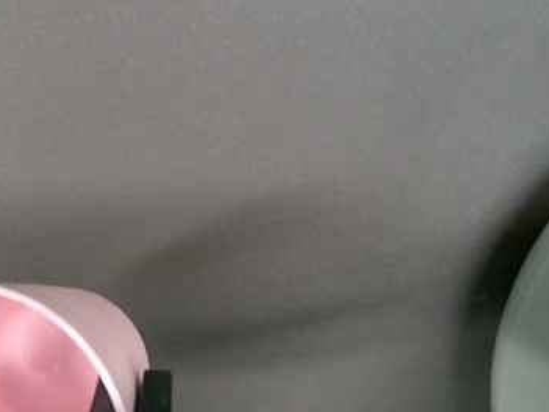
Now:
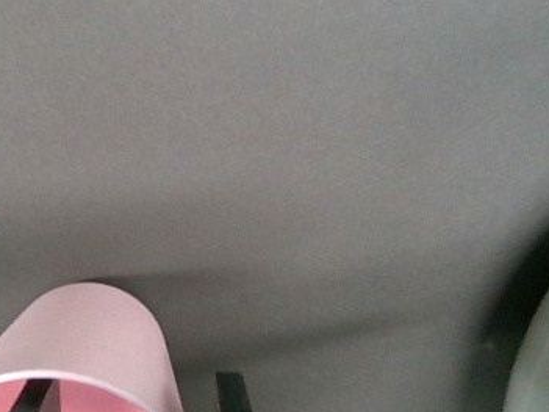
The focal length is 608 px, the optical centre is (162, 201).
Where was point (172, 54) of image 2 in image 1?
[202, 32]
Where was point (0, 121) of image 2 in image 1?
[48, 92]
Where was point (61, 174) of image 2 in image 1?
[102, 140]
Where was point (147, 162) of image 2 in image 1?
[178, 129]
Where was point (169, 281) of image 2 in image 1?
[197, 236]
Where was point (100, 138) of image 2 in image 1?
[137, 108]
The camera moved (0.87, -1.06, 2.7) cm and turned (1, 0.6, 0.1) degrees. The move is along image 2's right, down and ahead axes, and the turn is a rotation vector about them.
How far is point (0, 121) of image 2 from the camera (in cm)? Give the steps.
Match in image 1: (48, 92)
Lens distortion: small
With the camera's turn undone = (48, 92) rotated by (-1, -0.6, -0.1) degrees = (42, 103)
Disparity in x = 42 - 0 = 42 px
Pixels from centre = 42 - 162 = -120 px
Depth = (focal length × move right - pixels from centre × move ahead) / disparity = (608 × 0.87 - (-120) × 2.7) / 42 = (528.96 - (-324)) / 42 = 852.96 / 42 = 20.3 cm
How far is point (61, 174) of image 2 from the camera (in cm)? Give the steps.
Match in image 1: (102, 140)
Lens distortion: small
With the camera's turn undone = (102, 140) rotated by (-1, -0.6, -0.1) degrees = (96, 151)
Disparity in x = 96 - 61 = 35 px
Pixels from centre = 96 - 162 = -66 px
Depth = (focal length × move right - pixels from centre × move ahead) / disparity = (608 × 0.87 - (-66) × 2.7) / 35 = (528.96 - (-178.2)) / 35 = 707.16 / 35 = 20.2 cm
